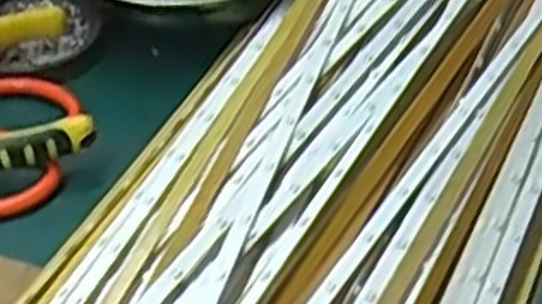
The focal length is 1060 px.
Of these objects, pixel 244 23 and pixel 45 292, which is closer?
pixel 45 292

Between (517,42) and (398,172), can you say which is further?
(517,42)

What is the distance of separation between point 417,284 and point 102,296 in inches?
4.09

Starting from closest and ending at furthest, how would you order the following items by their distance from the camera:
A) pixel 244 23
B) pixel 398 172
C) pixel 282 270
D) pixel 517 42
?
pixel 282 270
pixel 398 172
pixel 517 42
pixel 244 23

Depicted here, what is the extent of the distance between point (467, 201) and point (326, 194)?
5.5 cm

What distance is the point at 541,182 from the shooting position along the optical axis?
386 mm

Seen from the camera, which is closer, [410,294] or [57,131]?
[410,294]

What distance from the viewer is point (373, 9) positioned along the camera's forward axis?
1.414ft

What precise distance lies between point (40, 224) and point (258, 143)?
9.1 cm

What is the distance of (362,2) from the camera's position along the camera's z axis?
0.440m

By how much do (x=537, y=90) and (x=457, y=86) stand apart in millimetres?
36

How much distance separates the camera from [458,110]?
0.400 meters

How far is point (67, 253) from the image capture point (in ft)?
1.194

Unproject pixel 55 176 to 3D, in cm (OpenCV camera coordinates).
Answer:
(-8.5, 0.9, 41.3)

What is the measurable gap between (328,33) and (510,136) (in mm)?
83

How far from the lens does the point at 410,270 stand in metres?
0.355

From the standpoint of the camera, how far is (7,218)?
1.325ft

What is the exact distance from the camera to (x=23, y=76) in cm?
44.6

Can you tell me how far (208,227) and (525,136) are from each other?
13.1 centimetres

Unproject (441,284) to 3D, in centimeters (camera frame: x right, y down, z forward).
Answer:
(5.7, 4.4, 35.9)

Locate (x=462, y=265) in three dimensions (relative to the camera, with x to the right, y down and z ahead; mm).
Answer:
(64, 38, 362)

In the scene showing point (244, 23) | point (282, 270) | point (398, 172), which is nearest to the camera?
point (282, 270)

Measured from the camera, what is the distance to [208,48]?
0.470 m
